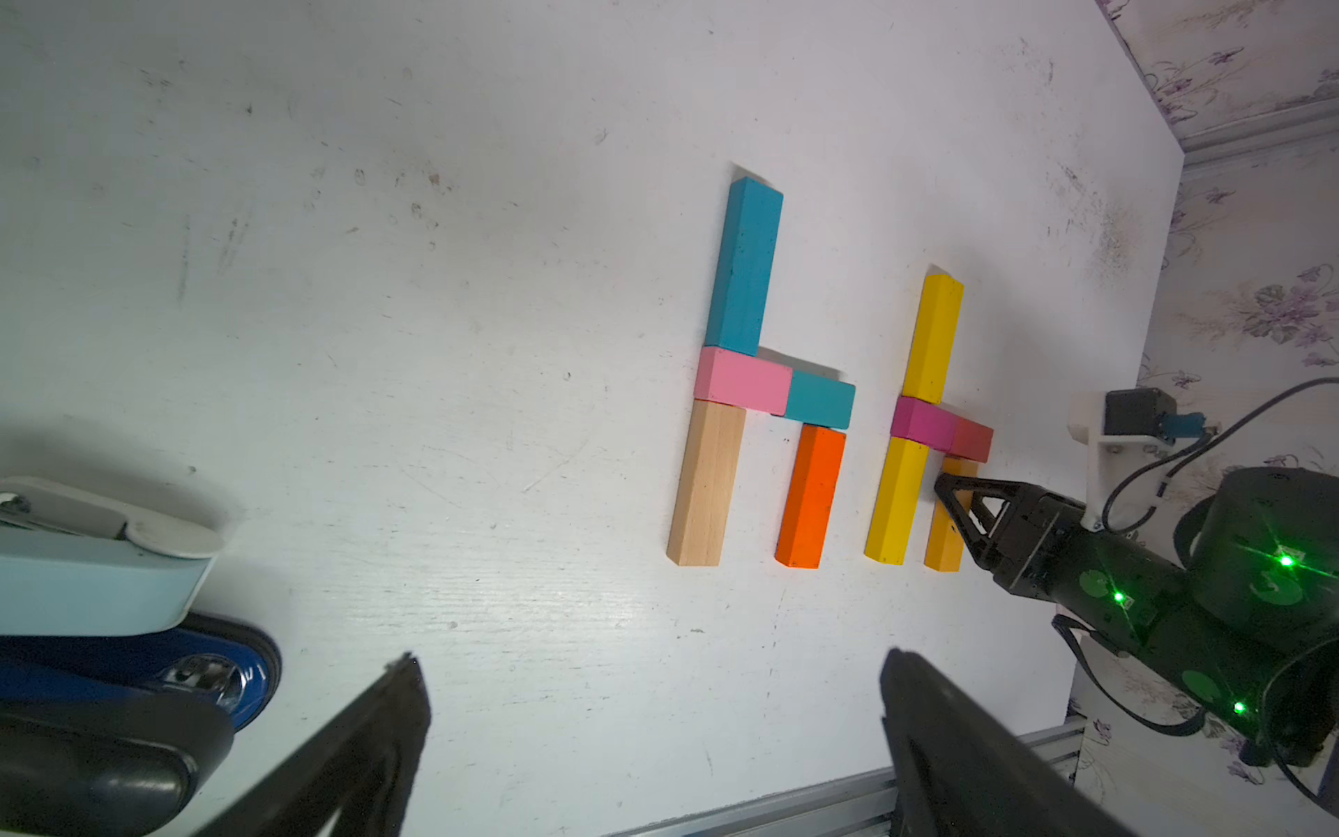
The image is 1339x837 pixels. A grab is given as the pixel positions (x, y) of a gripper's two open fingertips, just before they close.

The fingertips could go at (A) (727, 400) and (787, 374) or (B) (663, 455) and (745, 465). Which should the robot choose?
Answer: B

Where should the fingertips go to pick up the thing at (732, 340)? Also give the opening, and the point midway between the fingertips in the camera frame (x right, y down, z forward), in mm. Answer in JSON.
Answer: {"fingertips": [[752, 447], [772, 329]], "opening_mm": 70, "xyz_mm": [62, -15, 292]}

